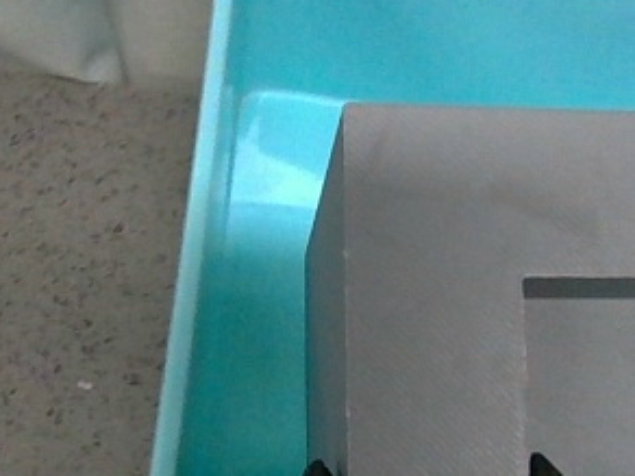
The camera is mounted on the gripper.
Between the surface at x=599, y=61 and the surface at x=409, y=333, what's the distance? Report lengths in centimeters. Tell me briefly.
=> About 21.5cm, straight-line.
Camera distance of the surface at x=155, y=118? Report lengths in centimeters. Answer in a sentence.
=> The surface at x=155, y=118 sits about 30.0cm away.
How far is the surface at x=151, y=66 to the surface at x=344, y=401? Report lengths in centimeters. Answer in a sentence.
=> My estimate is 23.4cm.
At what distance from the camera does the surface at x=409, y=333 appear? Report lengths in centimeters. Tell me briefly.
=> Somewhere near 9.3cm.
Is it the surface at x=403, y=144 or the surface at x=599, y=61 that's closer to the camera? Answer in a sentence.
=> I'd say the surface at x=403, y=144.
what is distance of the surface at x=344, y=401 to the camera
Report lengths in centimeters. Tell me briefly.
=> Roughly 9.1cm from the viewpoint.
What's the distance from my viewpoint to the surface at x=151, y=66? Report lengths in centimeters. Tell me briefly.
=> Roughly 30.5cm from the viewpoint.
